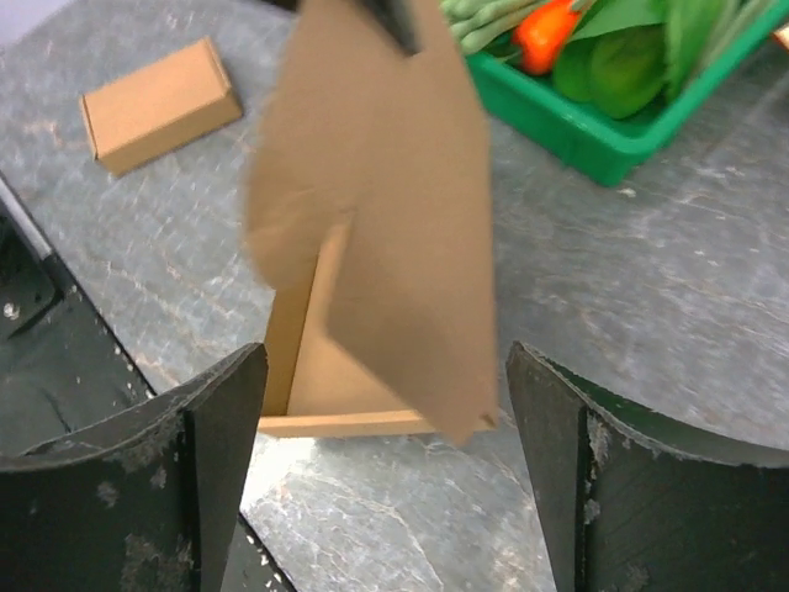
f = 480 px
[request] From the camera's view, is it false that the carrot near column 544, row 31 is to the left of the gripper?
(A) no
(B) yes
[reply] (B)
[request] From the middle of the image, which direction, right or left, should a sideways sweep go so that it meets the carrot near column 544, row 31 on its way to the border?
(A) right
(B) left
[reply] (A)
